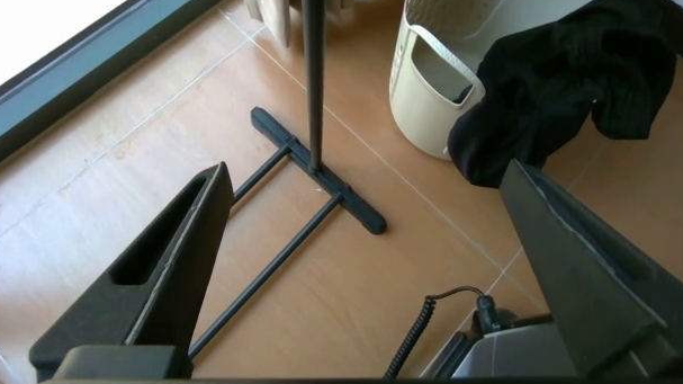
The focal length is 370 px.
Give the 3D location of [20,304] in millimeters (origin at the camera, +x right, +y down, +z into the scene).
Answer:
(-669, 235, 764)

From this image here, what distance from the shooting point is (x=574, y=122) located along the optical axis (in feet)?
1.921

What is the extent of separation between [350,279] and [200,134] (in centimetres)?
49.2

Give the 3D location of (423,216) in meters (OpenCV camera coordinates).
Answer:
(0.194, 0.058, 0.869)

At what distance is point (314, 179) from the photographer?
86.9cm

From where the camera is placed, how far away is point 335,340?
0.787 m

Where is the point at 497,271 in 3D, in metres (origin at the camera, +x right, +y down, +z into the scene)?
(0.360, 0.184, 0.845)

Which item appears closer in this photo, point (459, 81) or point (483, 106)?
point (483, 106)

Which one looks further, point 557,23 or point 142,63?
point 142,63

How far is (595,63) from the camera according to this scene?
0.597m

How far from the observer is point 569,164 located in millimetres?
929

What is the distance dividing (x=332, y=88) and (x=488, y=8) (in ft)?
1.357

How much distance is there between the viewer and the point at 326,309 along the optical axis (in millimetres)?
801

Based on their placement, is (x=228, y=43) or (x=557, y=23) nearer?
(x=557, y=23)

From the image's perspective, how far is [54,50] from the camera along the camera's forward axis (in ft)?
2.756

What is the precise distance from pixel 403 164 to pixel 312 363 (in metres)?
0.493

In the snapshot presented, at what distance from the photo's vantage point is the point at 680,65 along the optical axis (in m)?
1.027

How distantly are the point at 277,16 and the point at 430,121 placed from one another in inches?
16.97

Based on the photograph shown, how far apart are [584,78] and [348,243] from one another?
55.0cm

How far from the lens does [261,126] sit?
877 millimetres

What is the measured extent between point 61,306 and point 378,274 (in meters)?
0.677
